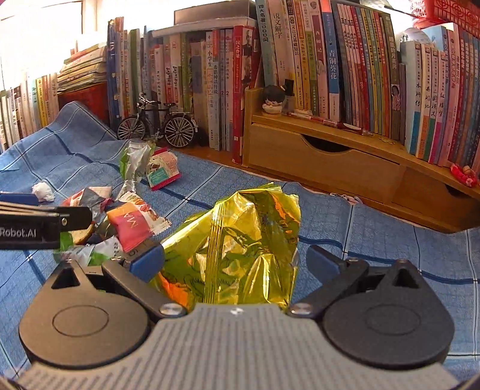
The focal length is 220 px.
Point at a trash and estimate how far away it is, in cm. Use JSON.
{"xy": [162, 171], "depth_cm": 31.7}
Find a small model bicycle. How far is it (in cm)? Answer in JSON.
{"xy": [179, 129], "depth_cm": 42.3}
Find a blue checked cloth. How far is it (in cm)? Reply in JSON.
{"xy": [75, 153], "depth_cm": 39.7}
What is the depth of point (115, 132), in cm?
46.0
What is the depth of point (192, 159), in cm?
37.4
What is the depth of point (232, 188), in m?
0.32
